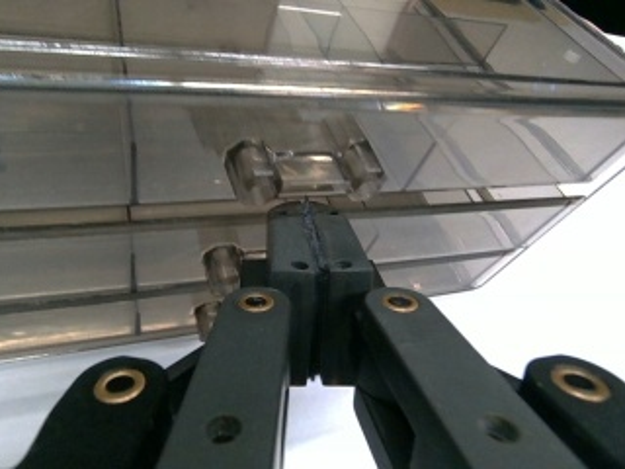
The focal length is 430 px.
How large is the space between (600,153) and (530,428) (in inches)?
4.48

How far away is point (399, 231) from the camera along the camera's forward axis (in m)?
0.136

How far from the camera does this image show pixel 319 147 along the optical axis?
81 millimetres

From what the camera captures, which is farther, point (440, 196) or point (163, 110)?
point (440, 196)

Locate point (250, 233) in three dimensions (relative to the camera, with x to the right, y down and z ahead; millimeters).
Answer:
(-14, 0, 96)

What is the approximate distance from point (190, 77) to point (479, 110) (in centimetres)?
6.7

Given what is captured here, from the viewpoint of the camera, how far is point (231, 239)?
0.095 metres

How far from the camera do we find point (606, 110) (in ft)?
0.388

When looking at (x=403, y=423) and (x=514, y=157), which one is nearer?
(x=403, y=423)

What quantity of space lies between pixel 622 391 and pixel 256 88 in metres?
0.074

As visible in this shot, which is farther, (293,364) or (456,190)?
(456,190)

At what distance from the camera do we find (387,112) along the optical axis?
3.69 inches

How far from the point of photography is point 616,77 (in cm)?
13.6

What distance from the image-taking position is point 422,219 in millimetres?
134

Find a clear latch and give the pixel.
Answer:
(303,172)

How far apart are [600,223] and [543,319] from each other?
0.330ft

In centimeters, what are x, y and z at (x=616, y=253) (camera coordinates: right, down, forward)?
(17.2, 1.1, 25.7)

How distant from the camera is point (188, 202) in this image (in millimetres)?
96
